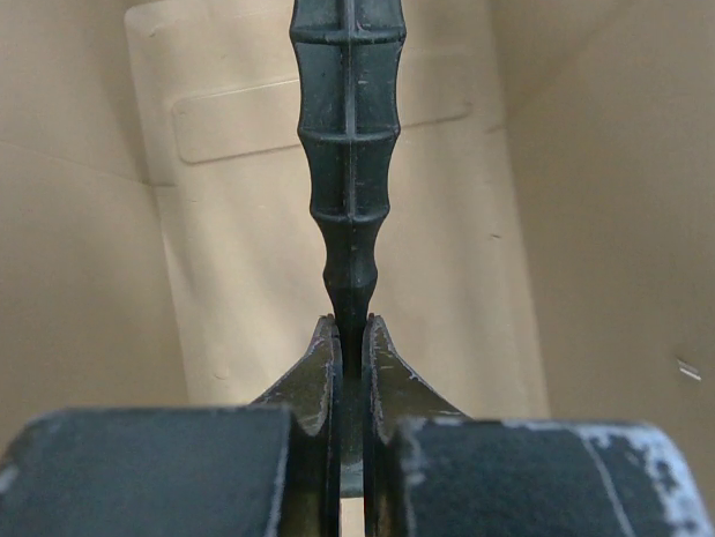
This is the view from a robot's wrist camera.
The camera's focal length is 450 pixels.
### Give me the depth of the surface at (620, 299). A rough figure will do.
15 centimeters

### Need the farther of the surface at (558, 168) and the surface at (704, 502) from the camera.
The surface at (558, 168)

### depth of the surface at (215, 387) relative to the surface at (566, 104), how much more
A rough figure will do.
8 centimeters

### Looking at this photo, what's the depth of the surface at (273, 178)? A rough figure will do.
25 centimeters

